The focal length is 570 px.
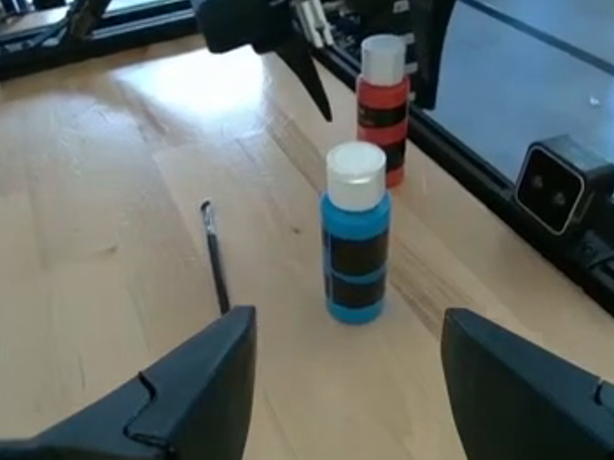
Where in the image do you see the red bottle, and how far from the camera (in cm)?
[383,90], 35.4 cm

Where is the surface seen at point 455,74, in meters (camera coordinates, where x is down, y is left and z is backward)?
(-0.604, -0.574, -2.209)

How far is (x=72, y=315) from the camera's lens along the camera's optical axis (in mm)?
326

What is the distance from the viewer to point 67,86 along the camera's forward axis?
54.4 centimetres

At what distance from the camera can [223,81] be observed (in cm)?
53.5

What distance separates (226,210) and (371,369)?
15.9 centimetres

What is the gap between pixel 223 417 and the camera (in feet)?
0.259

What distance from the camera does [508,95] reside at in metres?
2.062

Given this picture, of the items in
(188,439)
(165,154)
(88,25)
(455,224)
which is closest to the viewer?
(188,439)

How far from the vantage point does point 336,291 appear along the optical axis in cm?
30.0

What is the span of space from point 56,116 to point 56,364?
28.0cm

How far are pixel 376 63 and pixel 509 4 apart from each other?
8.911ft

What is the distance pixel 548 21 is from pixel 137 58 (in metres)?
2.424

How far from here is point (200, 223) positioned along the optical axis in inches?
15.04

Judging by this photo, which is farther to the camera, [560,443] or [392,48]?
[392,48]

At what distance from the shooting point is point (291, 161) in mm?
431

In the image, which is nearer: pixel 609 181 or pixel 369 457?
pixel 369 457

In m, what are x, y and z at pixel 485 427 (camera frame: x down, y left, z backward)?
(0.030, -0.027, -0.087)
